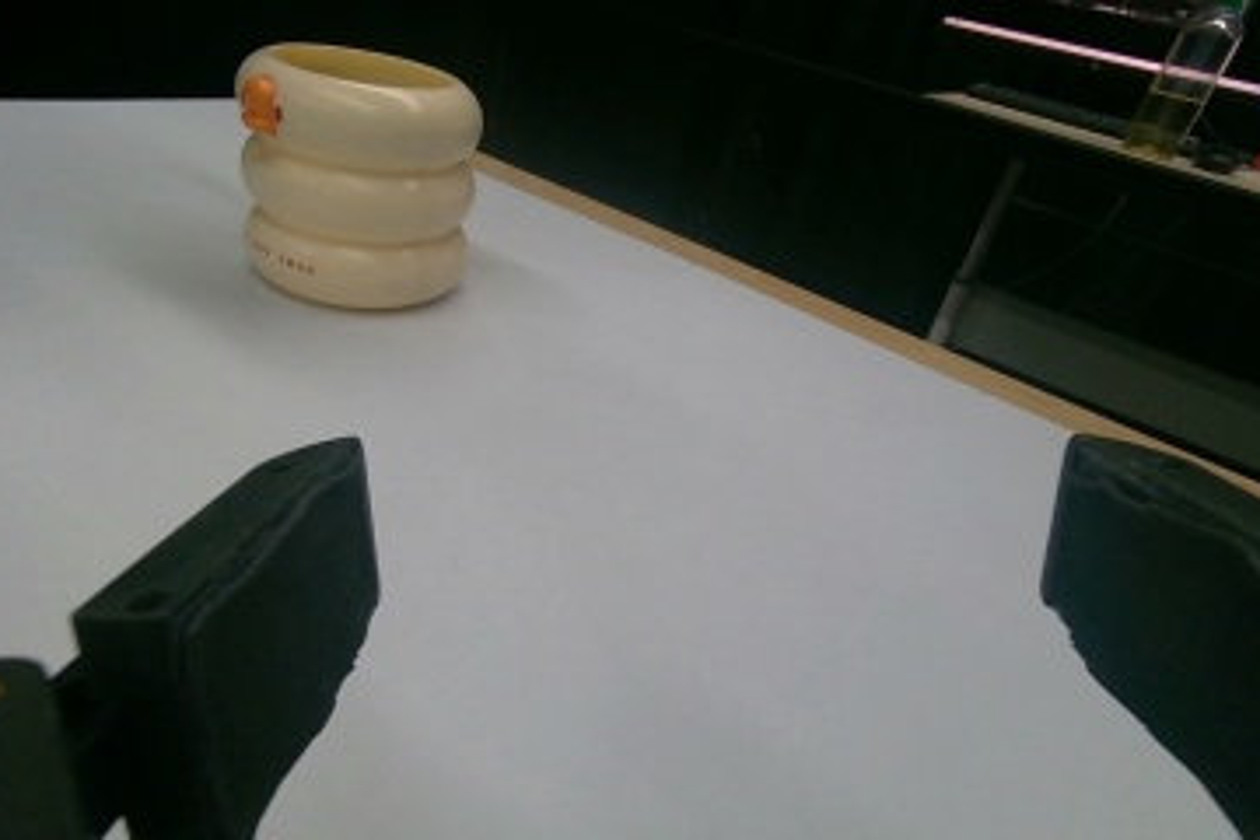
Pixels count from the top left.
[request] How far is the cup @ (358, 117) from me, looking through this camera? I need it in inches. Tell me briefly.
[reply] From where the picture was taken, the cup @ (358, 117) is about 12 inches away.
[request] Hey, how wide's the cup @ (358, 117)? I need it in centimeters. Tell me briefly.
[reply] Measured across, the cup @ (358, 117) comes to 10 centimeters.
